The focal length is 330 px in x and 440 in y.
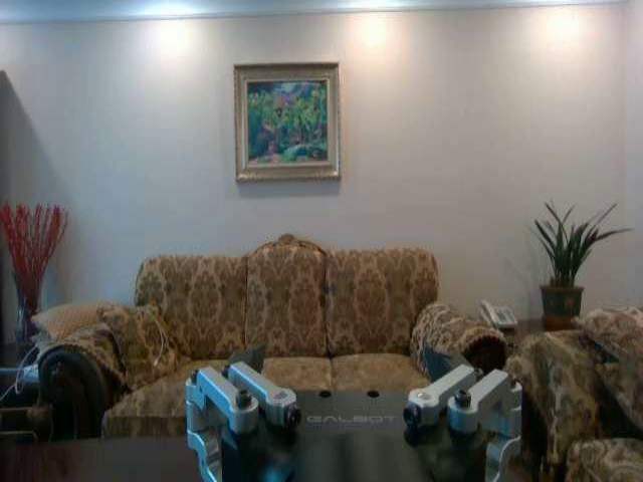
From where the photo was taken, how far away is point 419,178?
245.2cm

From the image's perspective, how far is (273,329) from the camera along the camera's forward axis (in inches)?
82.38

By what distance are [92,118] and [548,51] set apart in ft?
11.309

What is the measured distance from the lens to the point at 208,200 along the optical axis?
2.434 m

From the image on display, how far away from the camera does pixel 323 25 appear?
244.0cm

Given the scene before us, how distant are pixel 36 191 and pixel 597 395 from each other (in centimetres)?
347.6

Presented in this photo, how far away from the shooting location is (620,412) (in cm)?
119.3

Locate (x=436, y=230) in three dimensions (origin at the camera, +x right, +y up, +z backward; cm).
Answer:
(84.4, 9.6, -245.6)

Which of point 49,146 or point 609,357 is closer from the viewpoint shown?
point 609,357

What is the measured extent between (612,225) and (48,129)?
4.274 m

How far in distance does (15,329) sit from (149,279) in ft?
3.269

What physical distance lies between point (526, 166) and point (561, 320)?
87.6 cm

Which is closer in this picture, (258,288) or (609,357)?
(609,357)

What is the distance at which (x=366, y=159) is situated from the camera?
2.451 metres

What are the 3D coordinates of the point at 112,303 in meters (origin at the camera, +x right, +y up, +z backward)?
(-1.451, -0.288, -2.212)

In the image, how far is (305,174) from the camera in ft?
7.995

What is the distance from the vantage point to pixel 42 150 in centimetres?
242.7

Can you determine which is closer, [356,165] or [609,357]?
[609,357]

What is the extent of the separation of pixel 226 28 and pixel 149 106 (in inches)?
28.67

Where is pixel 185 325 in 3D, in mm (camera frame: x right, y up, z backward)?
(-892, -377, -2084)

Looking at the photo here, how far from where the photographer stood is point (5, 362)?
192.5cm
